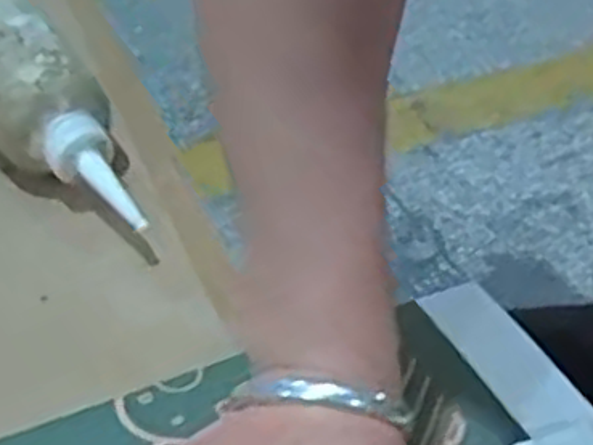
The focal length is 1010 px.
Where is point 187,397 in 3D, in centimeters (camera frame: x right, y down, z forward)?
(-4.2, 6.7, 38.1)

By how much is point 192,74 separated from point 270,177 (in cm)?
175.0

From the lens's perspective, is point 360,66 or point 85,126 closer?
point 360,66

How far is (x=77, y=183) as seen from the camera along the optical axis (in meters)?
0.47

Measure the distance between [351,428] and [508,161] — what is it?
1.57 meters

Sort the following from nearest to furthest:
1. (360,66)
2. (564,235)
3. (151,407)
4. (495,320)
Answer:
(360,66) < (151,407) < (495,320) < (564,235)

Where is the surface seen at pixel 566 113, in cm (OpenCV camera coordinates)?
(52.7, -21.2, 198.5)

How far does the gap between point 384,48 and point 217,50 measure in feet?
0.19

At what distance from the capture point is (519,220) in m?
1.69

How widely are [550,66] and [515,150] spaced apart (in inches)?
15.02

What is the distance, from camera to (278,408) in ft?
1.05

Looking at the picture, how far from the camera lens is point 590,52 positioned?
2214mm

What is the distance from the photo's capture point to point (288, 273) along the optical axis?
0.33 meters

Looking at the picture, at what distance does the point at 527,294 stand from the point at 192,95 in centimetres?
77.3

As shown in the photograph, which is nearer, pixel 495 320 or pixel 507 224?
pixel 495 320

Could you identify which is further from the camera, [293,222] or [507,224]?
[507,224]

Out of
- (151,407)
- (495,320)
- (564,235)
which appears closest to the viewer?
(151,407)

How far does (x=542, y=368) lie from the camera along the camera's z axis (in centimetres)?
41.0

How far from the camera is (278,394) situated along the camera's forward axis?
1.076 feet

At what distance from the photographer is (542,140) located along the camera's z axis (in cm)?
190.2

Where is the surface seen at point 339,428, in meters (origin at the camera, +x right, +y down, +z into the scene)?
(0.014, 0.064, 0.312)

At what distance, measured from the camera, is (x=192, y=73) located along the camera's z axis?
2.05 metres

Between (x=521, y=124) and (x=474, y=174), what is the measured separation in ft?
0.74
